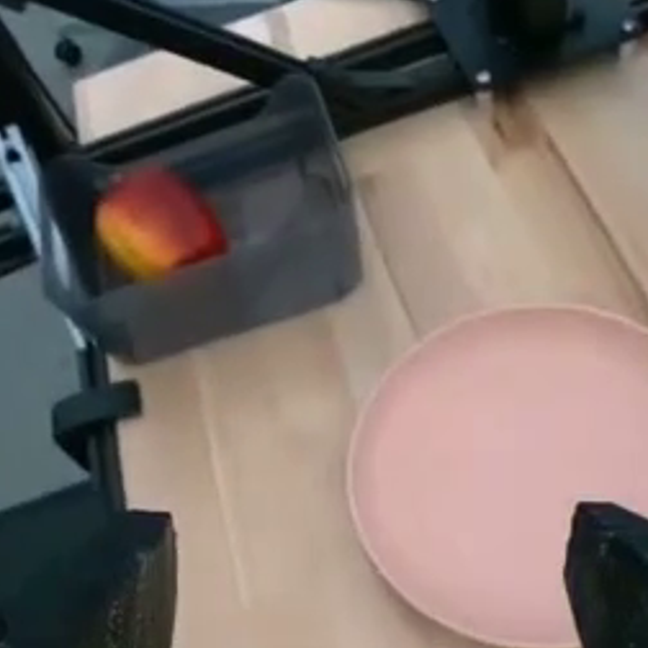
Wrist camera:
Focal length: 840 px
Q: Teleop here, how wide is the apple so I can set the jaws?
A: 7 cm.
Q: Let me know the depth of the pink plate.
A: 47 cm.
Q: depth of the apple
A: 52 cm.
